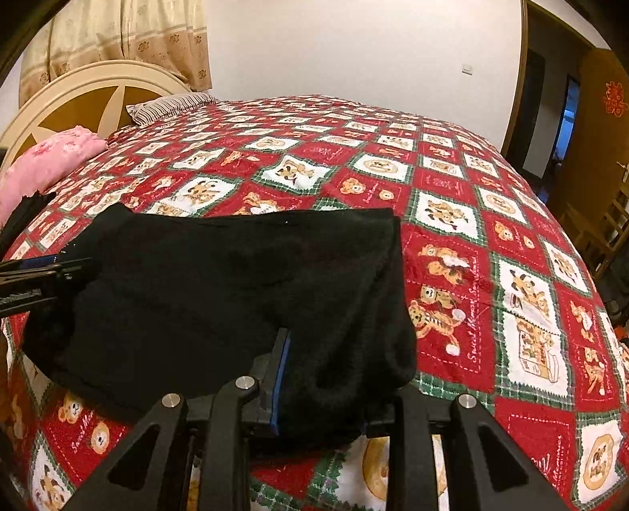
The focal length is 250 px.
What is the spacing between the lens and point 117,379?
99mm

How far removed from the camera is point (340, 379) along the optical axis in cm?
8.2

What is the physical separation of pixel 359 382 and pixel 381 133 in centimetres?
58.4

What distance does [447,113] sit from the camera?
1.543m

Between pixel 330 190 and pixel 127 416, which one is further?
pixel 330 190

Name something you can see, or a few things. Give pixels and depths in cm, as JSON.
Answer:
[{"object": "black pants", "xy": [233, 285], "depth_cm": 14.5}]

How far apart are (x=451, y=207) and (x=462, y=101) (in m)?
1.951

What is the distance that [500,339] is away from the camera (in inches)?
5.23

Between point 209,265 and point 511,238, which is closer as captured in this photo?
point 209,265

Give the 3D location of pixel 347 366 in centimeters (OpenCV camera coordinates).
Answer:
(1.3, 4.1, 8.5)

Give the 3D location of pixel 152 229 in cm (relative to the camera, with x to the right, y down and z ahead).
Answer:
(-13.4, -2.4, 17.3)

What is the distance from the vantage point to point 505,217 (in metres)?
0.261

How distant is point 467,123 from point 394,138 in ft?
5.593

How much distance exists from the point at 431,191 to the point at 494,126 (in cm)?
202.7

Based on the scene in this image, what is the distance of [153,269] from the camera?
150mm

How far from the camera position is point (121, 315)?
0.125 meters

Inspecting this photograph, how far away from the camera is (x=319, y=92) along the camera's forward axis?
1750mm
